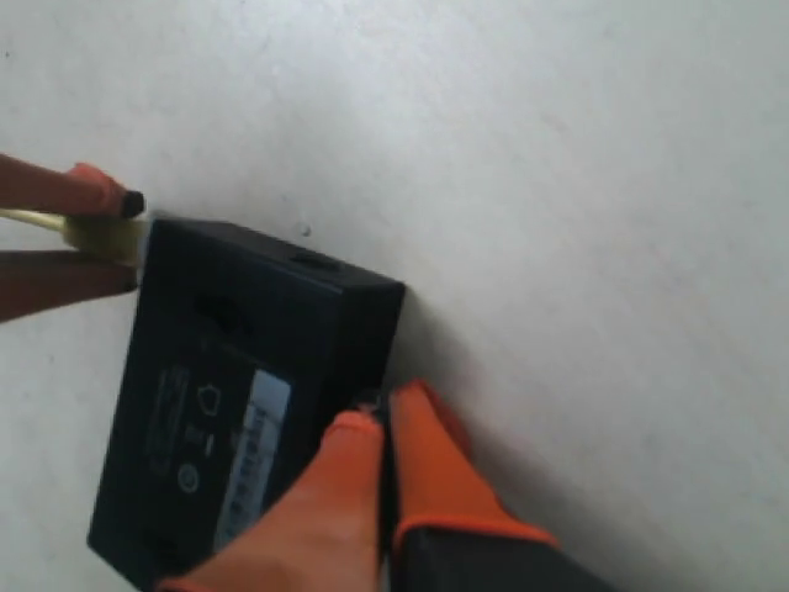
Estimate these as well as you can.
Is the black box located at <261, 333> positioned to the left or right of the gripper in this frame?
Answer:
Left
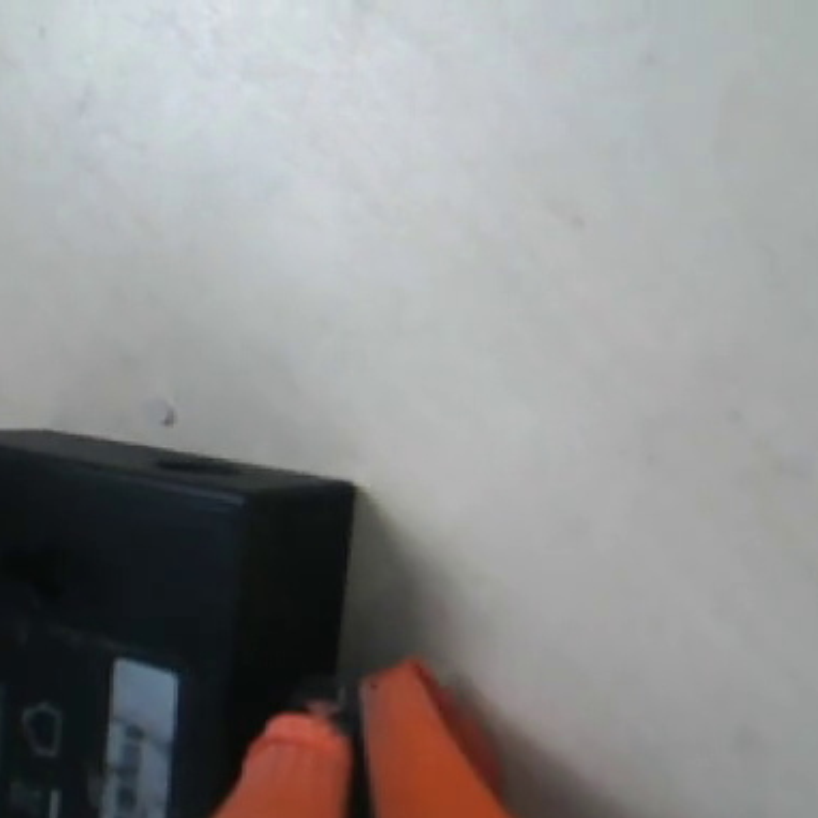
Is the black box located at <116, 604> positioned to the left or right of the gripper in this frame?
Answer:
Left
